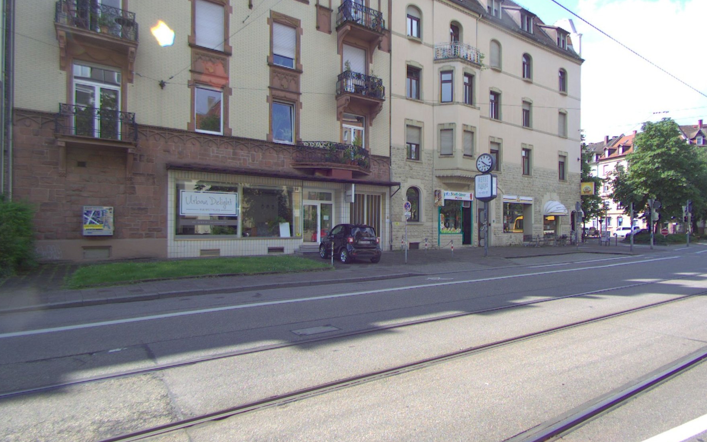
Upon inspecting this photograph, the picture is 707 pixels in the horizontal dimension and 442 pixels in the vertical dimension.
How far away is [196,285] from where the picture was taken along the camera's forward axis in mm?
9743

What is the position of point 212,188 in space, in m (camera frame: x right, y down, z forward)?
(-7.43, -1.63, 20.68)

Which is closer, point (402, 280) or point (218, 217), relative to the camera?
point (402, 280)

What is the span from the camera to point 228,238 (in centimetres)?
1712

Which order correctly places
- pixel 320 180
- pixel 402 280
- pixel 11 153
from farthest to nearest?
pixel 320 180 > pixel 11 153 > pixel 402 280

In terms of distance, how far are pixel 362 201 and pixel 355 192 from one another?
2.03 ft

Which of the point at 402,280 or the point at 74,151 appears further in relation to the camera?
the point at 74,151

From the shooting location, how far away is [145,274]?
1031cm

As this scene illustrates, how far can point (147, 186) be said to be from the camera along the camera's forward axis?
1536 centimetres

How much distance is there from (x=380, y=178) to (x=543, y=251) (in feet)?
35.7

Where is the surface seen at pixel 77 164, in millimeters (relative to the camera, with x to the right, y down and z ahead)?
(-9937, -1951, 14098)

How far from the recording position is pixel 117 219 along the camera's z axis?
14.8 m

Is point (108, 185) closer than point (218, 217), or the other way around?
point (108, 185)

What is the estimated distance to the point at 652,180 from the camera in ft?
145

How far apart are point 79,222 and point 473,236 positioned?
21.5 m

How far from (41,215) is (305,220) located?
504 inches

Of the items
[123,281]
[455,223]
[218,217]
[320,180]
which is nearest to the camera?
[123,281]

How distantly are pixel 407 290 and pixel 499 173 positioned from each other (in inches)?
836

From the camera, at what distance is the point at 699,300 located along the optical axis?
7881 mm

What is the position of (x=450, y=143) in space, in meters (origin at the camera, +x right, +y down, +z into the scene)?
(5.87, -4.53, 23.92)

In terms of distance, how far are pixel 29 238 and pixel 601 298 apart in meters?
16.1

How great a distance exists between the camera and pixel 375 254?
16374 millimetres

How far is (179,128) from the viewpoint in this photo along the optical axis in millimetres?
15992
